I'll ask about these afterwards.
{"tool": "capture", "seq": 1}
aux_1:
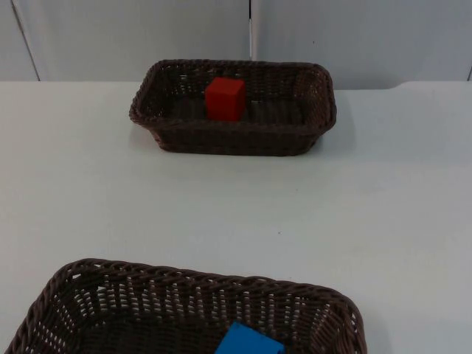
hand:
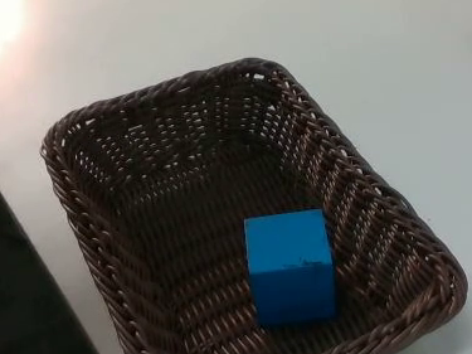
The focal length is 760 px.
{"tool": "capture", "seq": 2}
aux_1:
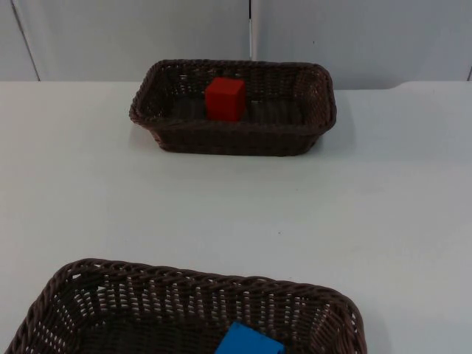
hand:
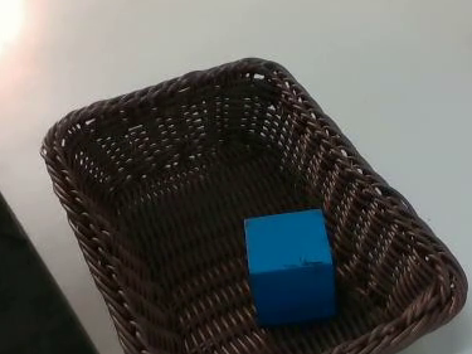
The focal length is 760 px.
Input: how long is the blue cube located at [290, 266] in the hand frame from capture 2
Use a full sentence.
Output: I make the blue cube located at [290, 266] in the hand frame from capture 2 about 6.9 centimeters.
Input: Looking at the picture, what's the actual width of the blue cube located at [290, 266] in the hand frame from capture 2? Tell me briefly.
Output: I'd estimate 4.9 centimeters.
